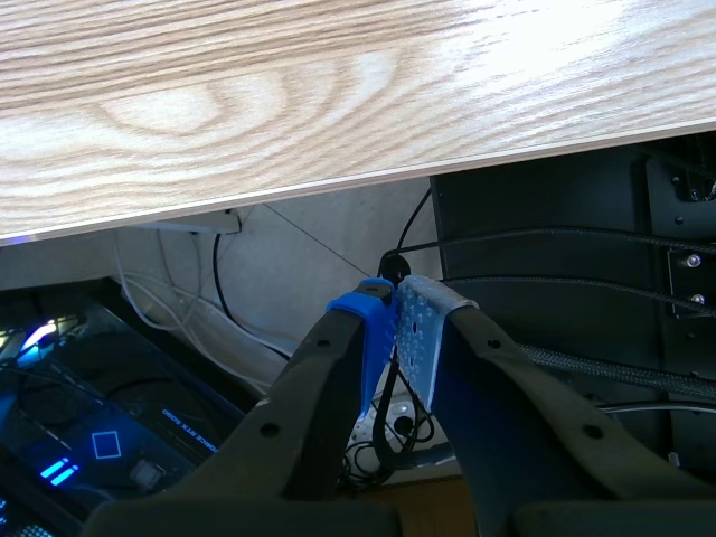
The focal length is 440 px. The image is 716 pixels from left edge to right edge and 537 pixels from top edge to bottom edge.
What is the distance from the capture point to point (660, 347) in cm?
35.1

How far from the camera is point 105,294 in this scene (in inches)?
32.13

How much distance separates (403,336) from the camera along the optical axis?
125 millimetres

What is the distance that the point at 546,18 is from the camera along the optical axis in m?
0.119

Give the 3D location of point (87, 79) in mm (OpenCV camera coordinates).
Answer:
(-81, -58, 129)

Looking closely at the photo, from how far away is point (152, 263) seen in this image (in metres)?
0.896

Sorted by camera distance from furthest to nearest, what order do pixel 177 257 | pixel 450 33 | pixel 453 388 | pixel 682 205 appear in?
1. pixel 177 257
2. pixel 682 205
3. pixel 450 33
4. pixel 453 388

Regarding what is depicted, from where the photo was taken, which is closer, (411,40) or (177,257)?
(411,40)

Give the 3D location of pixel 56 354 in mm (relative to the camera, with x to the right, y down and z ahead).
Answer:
(-523, 132, 747)

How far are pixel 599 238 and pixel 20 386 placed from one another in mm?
829

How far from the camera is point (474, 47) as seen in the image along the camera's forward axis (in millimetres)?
121

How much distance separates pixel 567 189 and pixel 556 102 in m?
0.250

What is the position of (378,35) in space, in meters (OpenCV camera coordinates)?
(0.005, -0.068, 0.122)

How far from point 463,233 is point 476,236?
16 millimetres

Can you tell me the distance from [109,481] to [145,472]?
0.065 meters

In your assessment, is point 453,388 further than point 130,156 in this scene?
No

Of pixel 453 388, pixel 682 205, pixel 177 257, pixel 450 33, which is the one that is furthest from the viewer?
pixel 177 257

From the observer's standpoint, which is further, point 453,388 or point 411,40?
point 411,40

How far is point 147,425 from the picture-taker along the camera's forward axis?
681 mm

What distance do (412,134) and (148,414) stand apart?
0.727 m

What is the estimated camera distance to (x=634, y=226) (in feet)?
1.122

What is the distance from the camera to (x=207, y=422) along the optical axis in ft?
2.552

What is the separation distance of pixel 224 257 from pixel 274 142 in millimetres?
798
